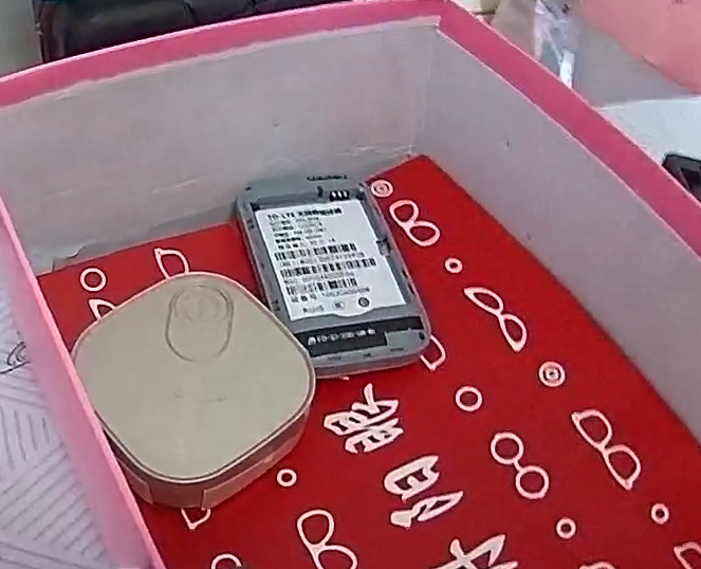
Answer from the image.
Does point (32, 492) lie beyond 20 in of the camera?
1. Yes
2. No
2. No
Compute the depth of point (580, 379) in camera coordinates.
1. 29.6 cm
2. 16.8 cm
1. 29.6 cm
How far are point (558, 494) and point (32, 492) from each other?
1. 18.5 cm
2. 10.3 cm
1. 18.5 cm
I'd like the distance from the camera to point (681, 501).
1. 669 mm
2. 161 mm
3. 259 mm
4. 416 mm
3. 259 mm
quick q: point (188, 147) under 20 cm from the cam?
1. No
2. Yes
1. No
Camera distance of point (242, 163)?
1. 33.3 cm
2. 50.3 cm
1. 33.3 cm
